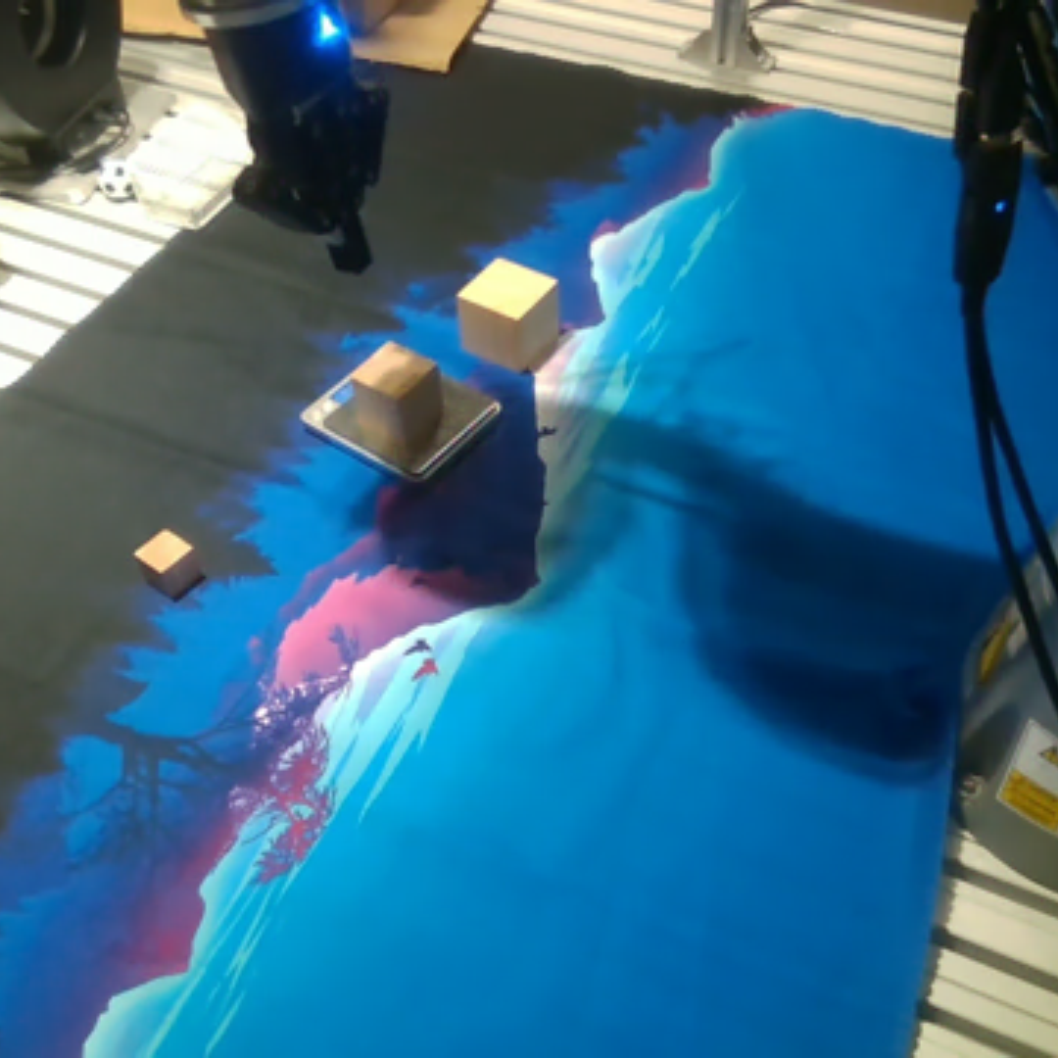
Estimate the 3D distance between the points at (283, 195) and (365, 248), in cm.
8.7
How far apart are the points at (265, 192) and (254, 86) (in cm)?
5.6
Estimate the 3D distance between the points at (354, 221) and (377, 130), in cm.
5.6
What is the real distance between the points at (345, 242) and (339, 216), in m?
0.021
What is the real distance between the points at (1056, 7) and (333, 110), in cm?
41.1
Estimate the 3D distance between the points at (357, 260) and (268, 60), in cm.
14.6
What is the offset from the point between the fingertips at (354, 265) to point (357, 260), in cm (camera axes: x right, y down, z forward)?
0.4, 0.0, -1.6
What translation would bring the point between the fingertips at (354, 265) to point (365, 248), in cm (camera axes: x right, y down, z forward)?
0.9, -0.9, -1.1
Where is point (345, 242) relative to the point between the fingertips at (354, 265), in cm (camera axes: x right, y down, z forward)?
-0.2, -0.9, -2.6
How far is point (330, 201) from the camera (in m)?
0.794
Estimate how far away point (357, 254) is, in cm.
82.9
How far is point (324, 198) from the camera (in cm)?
79.0
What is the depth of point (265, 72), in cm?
71.9
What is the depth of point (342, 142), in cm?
78.6
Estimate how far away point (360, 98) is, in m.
0.806
